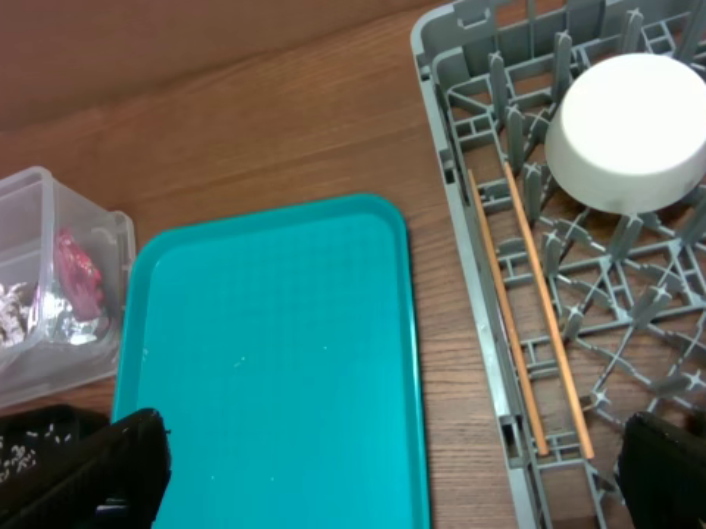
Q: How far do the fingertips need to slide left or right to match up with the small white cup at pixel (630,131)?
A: 6.3 in to the right
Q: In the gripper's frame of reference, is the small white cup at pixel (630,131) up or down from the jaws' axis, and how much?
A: 0.7 in up
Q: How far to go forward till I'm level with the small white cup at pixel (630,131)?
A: 10.4 in
